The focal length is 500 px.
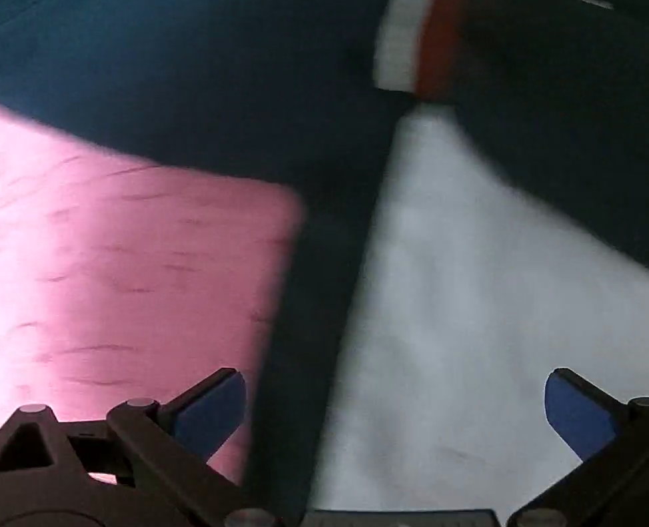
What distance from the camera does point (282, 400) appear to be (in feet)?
0.694

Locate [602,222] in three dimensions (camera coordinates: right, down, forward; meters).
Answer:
(0.143, -0.021, 0.229)

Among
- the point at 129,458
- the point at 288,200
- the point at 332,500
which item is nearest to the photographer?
the point at 129,458

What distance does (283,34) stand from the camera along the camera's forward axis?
0.283 meters

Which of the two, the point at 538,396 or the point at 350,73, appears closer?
the point at 538,396

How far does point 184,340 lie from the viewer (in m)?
0.240

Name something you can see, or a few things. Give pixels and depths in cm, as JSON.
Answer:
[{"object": "pink bedspread", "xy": [34, 258], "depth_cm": 25.4}, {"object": "jacket", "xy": [167, 44], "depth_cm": 28.7}]

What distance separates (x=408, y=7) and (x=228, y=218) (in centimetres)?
16.2

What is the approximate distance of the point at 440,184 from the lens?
0.244 m

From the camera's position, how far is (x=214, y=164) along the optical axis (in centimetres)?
26.1

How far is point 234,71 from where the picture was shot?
0.911 ft

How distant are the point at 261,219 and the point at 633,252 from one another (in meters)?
0.197

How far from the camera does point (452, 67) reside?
0.827 feet

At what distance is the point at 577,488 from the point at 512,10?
0.291m

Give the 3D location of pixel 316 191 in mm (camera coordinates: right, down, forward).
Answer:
(-4, -35, 244)

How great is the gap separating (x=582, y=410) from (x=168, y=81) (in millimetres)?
276

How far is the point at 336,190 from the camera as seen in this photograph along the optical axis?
0.243 metres

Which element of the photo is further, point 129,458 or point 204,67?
point 204,67
